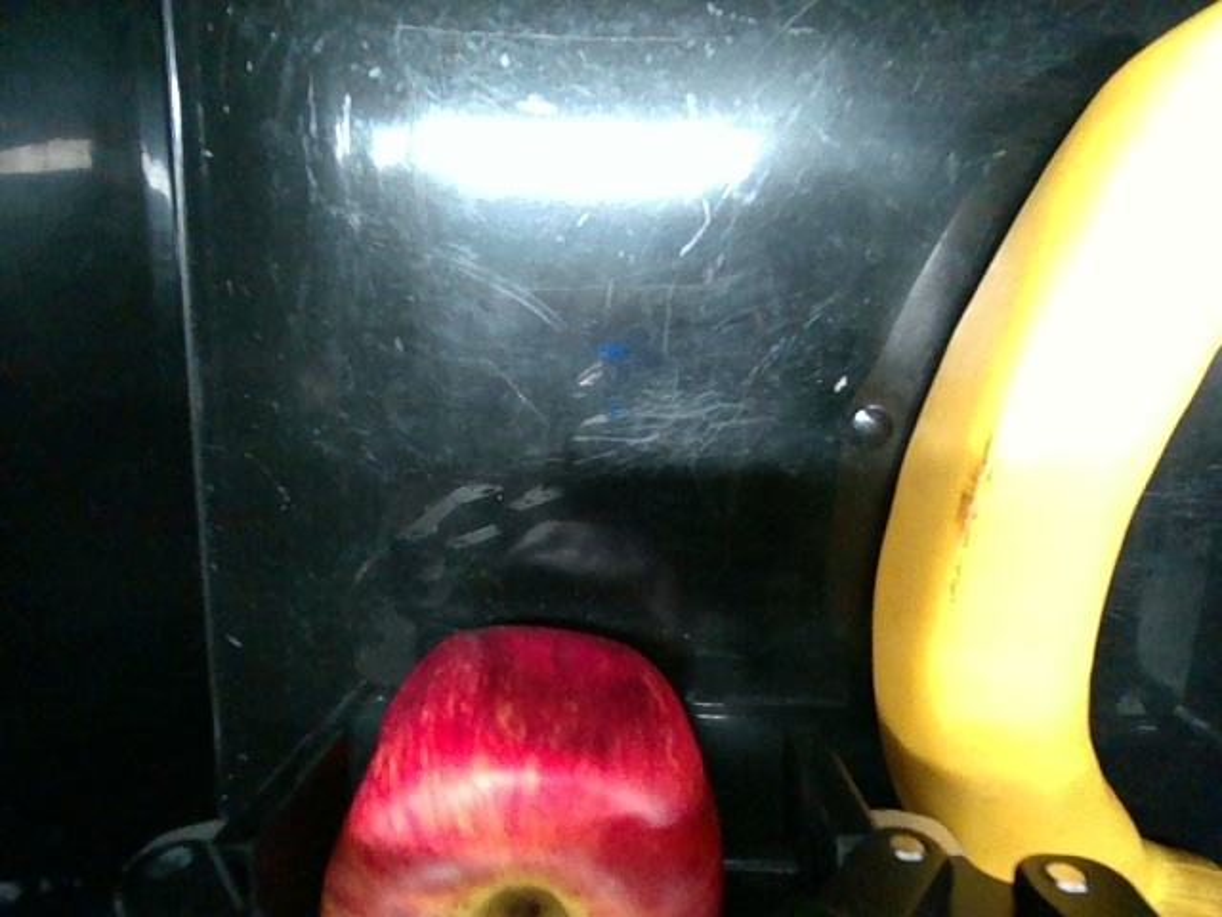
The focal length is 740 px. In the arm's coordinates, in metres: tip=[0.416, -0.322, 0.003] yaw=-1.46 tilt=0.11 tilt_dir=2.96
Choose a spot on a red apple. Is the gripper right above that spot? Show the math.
Red apple: pixel (524, 746)
Going straight down, the gripper lands at: (573, 727)
Error right in the picture ≈ -0.002 m
Error up in the picture ≈ 0.026 m (measured parallel to the ground, though from here the point appears below the landing spot)
Picture right, in the arm's axes = (cos(yaw), sin(yaw)) = (cos(-1.46), sin(-1.46)) = (0.111, -0.994)
Picture up, in the arm's axes = (-sin(yaw), cos(yaw)) = (0.994, 0.111)
Move = error right · picture right + error up · picture up = -0.002 · (0.111, -0.994) + 0.026 · (0.994, 0.111) = (0.026, 0.005) m
Target = tip + move = (0.416, -0.322) + (0.026, 0.005) = (0.442, -0.317) m
Length of the move = √(0.026² + 0.005²) = 0.026 m
Lined up (within 0.02 m)? 0.026 ≥ 0.02, so no
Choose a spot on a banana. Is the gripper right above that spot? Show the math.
Banana: pixel (1033, 499)
Going straight down, the gripper lands at: (573, 727)
Error right in the picture ≈ 0.084 m
Error up in the picture ≈ 0.061 m
Picture right, in the arm's axes = (cos(yaw), sin(yaw)) = (cos(-1.46), sin(-1.46)) = (0.111, -0.994)
Picture up, in the arm's axes = (-sin(yaw), cos(yaw)) = (0.994, 0.111)
Move = error right · picture right + error up · picture up = 0.084 · (0.111, -0.994) + 0.061 · (0.994, 0.111) = (0.070, -0.077) m
Target = tip + move = (0.416, -0.322) + (0.070, -0.077) = (0.486, -0.399) m
Length of the move = √(0.070² + (-0.077)²) = 0.104 m
Lined up (within 0.02 m)? 0.104 ≥ 0.02, so no
